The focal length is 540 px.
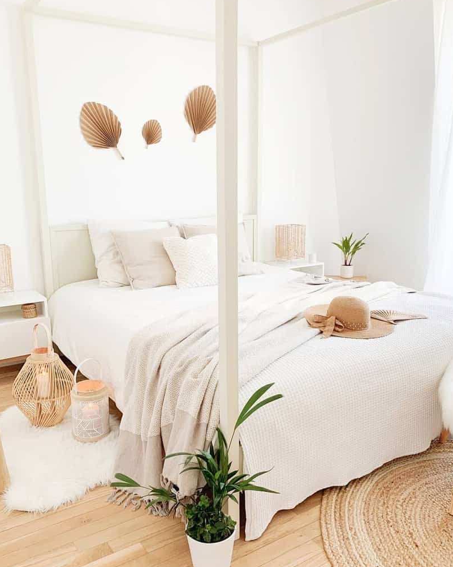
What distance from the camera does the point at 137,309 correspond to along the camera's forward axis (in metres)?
2.90

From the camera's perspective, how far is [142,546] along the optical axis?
6.40 ft

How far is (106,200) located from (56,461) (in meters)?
1.98

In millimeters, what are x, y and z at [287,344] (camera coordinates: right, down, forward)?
(255, 255, 2274)

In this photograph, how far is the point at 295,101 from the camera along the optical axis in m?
4.64

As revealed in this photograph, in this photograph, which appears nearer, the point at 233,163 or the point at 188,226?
the point at 233,163

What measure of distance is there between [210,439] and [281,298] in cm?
127

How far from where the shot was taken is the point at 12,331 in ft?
10.9

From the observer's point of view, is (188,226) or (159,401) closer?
(159,401)

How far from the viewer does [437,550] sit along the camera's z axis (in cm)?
192

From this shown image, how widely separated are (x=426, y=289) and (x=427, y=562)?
9.11ft

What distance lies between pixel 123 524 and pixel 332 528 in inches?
30.9

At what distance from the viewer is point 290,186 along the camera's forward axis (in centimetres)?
475

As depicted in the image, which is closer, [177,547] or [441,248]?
[177,547]

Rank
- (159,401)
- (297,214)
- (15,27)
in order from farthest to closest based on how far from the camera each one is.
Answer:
(297,214)
(15,27)
(159,401)

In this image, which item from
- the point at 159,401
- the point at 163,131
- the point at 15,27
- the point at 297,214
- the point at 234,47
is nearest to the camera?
the point at 234,47

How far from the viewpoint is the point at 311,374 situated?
2096 millimetres

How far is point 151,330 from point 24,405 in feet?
2.71

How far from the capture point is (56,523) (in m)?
2.09

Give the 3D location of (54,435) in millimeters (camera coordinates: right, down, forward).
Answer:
(-850, 747, 2690)

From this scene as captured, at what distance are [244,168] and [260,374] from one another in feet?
8.97

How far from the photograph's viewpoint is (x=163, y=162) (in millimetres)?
4068

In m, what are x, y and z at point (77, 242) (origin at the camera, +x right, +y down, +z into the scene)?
(-1.03, -0.29, 3.74)
